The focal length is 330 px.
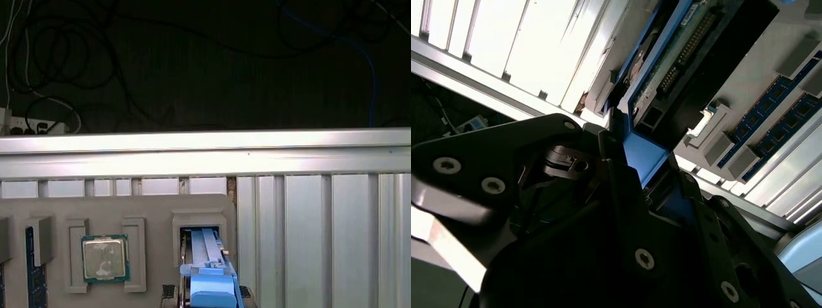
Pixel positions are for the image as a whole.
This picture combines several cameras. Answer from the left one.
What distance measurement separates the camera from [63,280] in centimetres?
26.0

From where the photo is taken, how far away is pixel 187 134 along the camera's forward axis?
277mm

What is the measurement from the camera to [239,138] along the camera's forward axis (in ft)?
0.91

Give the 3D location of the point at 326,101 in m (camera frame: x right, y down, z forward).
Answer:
(0.404, -0.174, 1.132)

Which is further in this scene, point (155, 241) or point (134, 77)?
point (134, 77)

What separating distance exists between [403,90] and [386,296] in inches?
41.85

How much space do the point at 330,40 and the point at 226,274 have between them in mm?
1157

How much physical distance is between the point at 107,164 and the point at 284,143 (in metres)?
0.15

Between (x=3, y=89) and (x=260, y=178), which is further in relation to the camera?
(x=3, y=89)

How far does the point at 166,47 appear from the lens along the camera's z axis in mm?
1106

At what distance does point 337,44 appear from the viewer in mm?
1137

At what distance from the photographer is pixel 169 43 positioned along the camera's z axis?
110.6cm

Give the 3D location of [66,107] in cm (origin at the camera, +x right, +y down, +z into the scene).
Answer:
(-46.6, -15.4, 108.9)

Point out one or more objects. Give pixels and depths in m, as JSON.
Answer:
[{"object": "grey parts tray", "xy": [146, 210], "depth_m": 0.265}, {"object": "processor", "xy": [105, 259], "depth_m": 0.250}]

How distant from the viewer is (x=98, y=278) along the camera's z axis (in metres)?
0.25

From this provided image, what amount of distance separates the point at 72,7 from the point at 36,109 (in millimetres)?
358

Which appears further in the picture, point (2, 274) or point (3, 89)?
point (3, 89)

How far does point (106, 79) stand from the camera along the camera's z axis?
1096 mm
